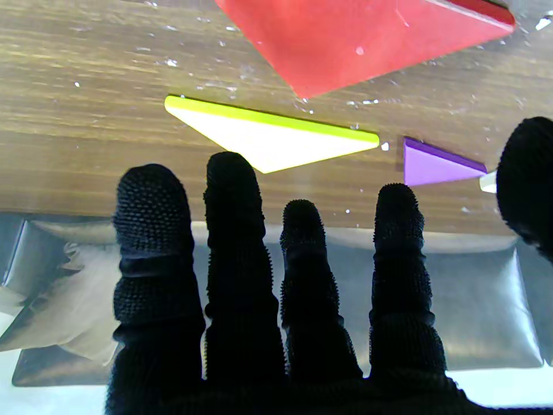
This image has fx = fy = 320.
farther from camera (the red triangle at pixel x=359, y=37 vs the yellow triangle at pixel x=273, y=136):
The yellow triangle.
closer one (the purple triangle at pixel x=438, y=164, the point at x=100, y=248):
The purple triangle at pixel x=438, y=164.
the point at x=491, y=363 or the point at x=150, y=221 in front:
The point at x=150, y=221.
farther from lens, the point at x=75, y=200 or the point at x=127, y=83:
The point at x=75, y=200.
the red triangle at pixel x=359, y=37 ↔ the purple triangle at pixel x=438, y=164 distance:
14.5 centimeters.
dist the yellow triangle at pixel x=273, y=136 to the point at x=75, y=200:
30.7 centimeters.
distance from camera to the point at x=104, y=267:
48.8 centimeters.
